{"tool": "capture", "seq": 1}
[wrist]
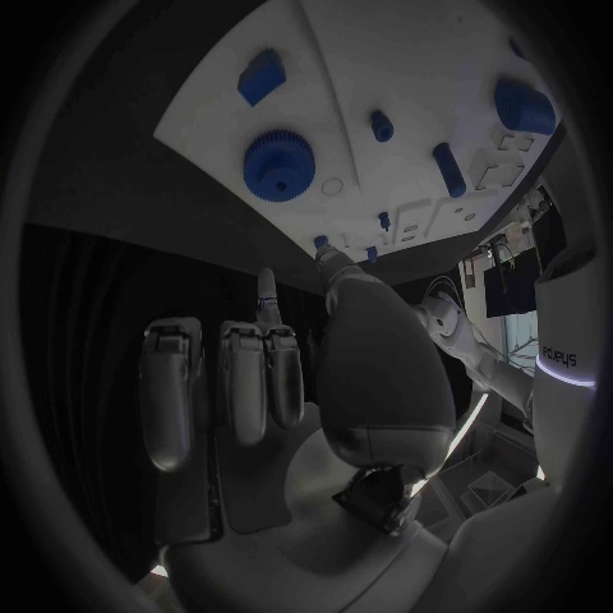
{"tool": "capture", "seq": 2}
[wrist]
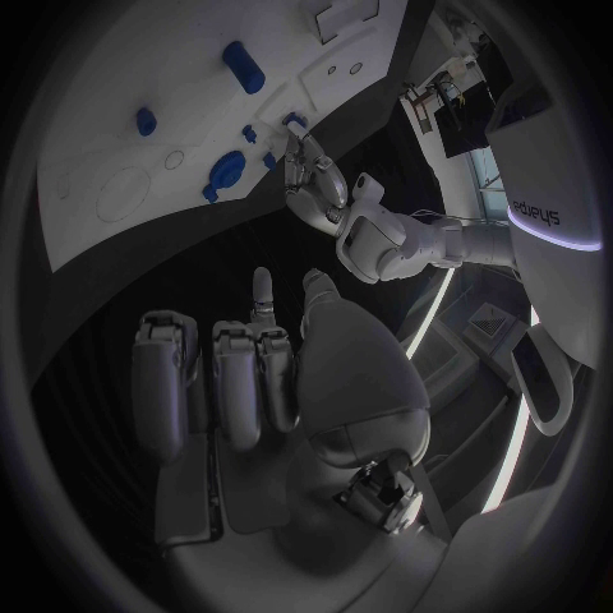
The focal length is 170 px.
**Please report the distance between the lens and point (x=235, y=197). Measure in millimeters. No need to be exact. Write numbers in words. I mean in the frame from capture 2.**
three hundred thirty-three millimetres

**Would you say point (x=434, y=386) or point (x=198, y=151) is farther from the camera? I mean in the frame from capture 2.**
point (x=434, y=386)

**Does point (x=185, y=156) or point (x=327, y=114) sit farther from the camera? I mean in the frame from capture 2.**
point (x=327, y=114)

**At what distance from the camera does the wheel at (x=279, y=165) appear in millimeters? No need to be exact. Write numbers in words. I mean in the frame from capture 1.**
one hundred ten millimetres

